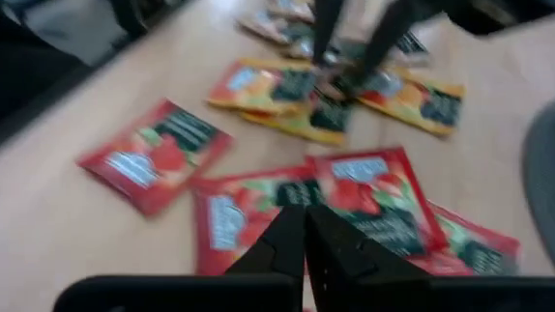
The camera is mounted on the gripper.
Camera-to-spot at (67, 258) range?
[A] 29.9cm
[B] 56.0cm
[C] 8.5cm
[D] 15.9cm
D

Next: the spot at (514, 207) or the spot at (13, 241), which is closer to the camera?
[A] the spot at (514, 207)
[B] the spot at (13, 241)
B

Find the distance between the spot at (335, 223) and the camera.
[A] 4.7cm
[B] 8.6cm
[C] 28.4cm
[D] 15.6cm
B

Estimate the true distance between the spot at (335, 223) and the spot at (514, 207).
[A] 36.1cm
[B] 16.9cm
B

Estimate, in the real 3D scene, the distance from the spot at (13, 241) to the spot at (487, 79).
[A] 36.6cm
[B] 70.7cm
A

Depth estimate for the spot at (430, 283), please.
[A] 3.7cm
[B] 1.9cm
[C] 7.2cm
A

So how far away from us is the spot at (487, 79) in this picture?
[A] 28.3cm
[B] 56.6cm
A

Give the 3D distance separating the spot at (23, 254) and the spot at (430, 283).
[A] 10.9cm
[B] 19.6cm
[C] 35.3cm
B

